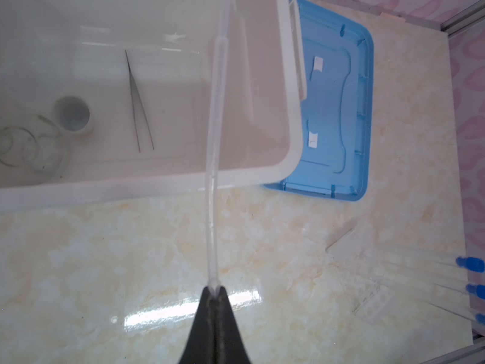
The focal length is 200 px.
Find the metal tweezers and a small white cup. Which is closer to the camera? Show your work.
Metal tweezers: at (139, 107), depth ~ 30.5 cm
Small white cup: at (72, 115), depth ~ 26.0 cm
Depths: 26.0 < 30.5
Closer: small white cup
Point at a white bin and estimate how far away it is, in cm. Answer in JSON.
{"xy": [292, 151], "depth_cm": 17.2}
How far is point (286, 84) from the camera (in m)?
0.176
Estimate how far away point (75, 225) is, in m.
0.278
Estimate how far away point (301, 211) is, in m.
0.371
